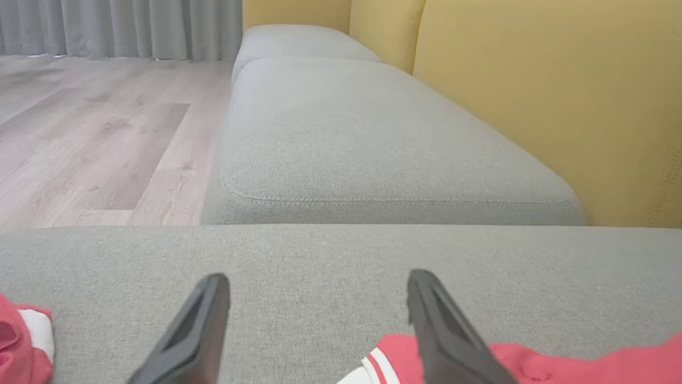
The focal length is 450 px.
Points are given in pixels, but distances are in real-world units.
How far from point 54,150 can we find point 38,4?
2.417 metres

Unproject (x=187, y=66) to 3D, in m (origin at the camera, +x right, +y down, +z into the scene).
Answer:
(-1.131, -0.919, 3.366)

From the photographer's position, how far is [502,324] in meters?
0.312

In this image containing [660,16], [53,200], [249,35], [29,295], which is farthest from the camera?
[249,35]

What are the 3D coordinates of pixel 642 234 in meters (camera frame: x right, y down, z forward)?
(0.328, 0.047, 0.500)

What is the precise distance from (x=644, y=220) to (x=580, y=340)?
0.465 metres

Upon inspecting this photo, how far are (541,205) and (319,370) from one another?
51.2 centimetres

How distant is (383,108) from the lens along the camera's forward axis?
91.4cm

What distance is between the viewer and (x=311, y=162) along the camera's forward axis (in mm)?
665

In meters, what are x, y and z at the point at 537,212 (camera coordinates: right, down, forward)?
(0.280, 0.030, 0.661)

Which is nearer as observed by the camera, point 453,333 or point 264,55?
point 453,333

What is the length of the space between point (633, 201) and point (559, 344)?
1.589 feet

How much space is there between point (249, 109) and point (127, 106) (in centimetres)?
160.2

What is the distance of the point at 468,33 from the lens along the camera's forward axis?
1.235m

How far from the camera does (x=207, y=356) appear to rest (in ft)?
0.267

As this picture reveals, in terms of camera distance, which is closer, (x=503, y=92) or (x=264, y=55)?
(x=503, y=92)

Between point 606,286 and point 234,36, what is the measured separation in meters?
3.674

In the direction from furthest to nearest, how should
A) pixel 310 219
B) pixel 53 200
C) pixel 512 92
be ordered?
1. pixel 53 200
2. pixel 512 92
3. pixel 310 219

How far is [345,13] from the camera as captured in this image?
276.3 cm

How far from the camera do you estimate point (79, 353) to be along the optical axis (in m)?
0.259

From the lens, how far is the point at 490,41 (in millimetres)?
1113

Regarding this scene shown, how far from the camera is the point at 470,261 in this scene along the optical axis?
39.6cm

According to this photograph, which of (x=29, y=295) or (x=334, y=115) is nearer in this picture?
(x=29, y=295)
